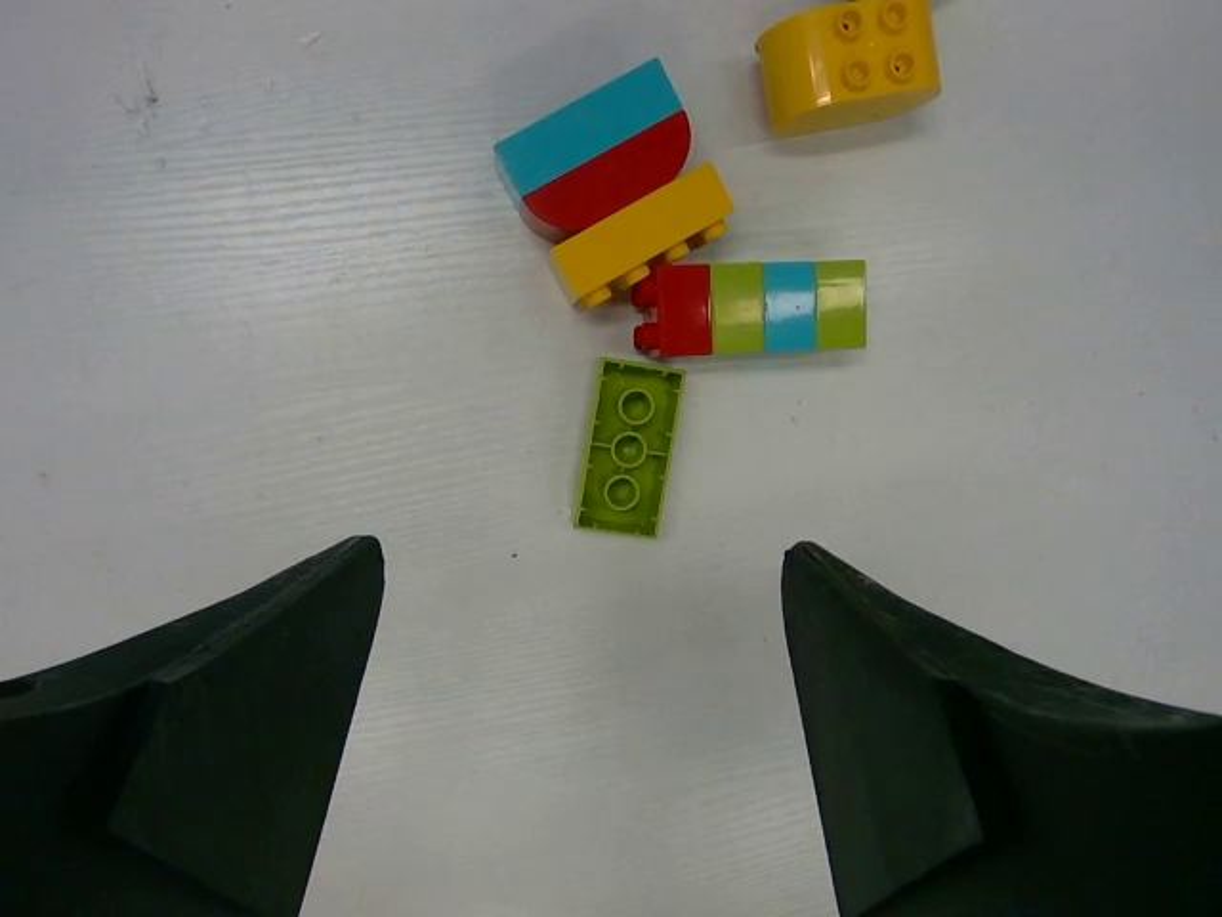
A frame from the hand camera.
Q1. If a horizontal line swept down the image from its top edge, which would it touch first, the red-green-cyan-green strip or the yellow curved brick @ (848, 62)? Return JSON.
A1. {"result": "the yellow curved brick"}

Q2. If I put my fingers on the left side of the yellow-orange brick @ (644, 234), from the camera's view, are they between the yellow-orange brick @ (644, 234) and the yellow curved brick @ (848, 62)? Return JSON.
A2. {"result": "no"}

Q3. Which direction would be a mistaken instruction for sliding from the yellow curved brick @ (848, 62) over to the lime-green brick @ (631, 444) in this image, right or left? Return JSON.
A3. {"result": "right"}

